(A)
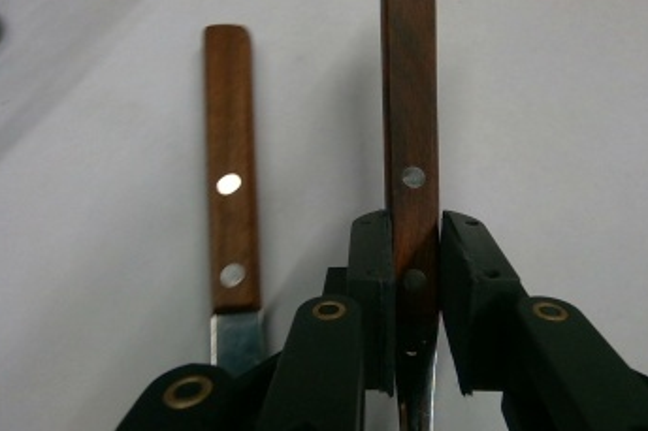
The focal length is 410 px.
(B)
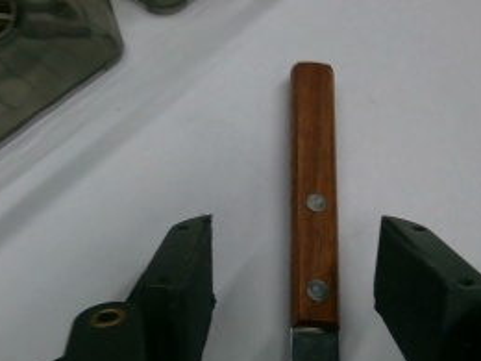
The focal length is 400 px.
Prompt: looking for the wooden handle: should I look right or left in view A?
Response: Left

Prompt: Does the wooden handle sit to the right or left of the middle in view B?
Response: Right

